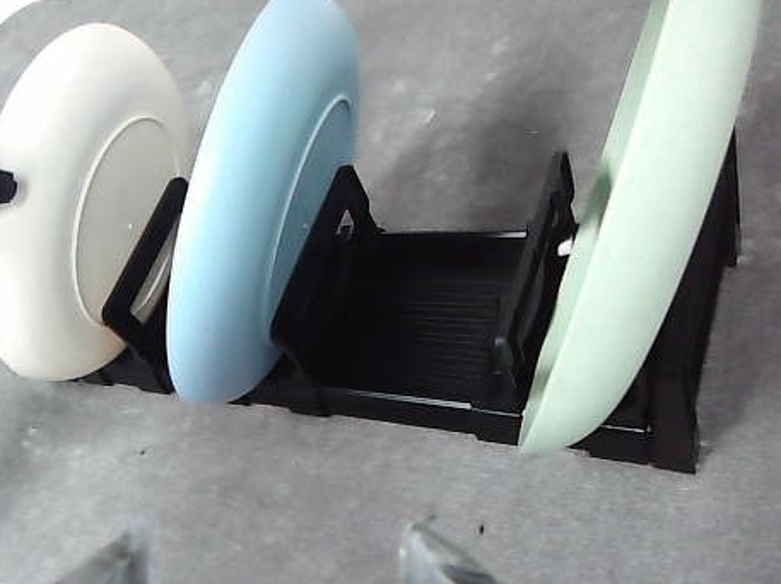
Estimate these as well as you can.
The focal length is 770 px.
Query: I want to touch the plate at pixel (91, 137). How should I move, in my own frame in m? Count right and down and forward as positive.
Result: [-0.091, -0.055, 0.286]
